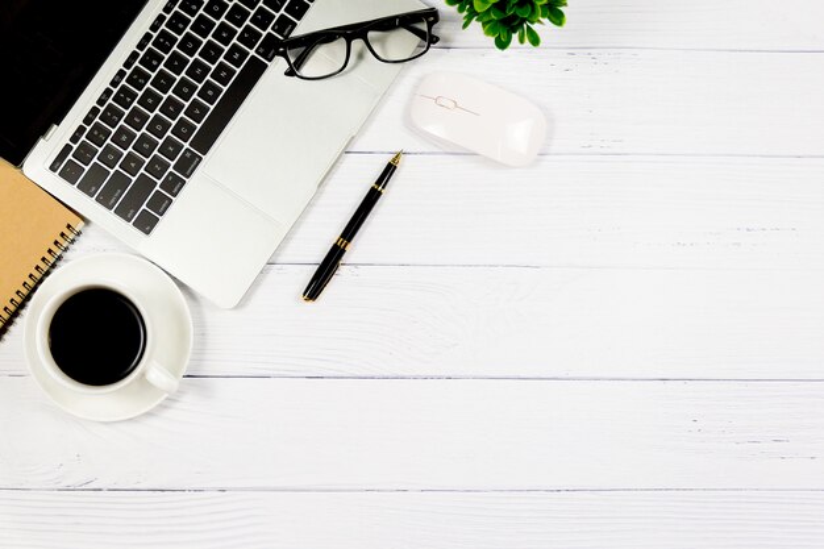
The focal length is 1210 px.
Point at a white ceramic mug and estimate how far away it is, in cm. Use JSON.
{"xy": [134, 375], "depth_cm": 92.6}
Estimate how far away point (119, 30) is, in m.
0.965
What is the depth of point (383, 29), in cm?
98.4
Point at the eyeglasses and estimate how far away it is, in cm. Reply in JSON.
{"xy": [371, 33], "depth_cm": 99.0}
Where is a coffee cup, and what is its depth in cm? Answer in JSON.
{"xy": [99, 340], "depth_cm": 94.0}
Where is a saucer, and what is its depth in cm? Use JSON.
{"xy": [155, 307], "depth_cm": 97.1}
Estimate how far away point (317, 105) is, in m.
0.986
